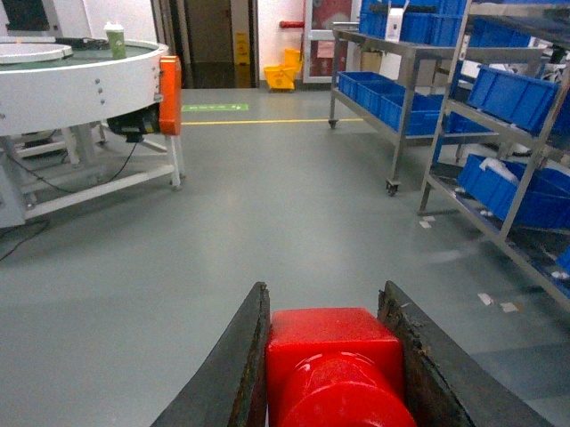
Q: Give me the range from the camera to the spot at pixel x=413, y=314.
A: It's about 81 mm away.
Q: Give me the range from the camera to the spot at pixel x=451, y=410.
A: It's about 65 mm away.
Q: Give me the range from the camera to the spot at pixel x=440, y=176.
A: It's about 2035 mm away.
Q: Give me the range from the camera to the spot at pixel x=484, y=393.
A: It's about 62 mm away.
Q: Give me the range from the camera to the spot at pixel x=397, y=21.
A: It's about 2346 mm away.
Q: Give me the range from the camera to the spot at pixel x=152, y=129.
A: It's about 2031 mm away.
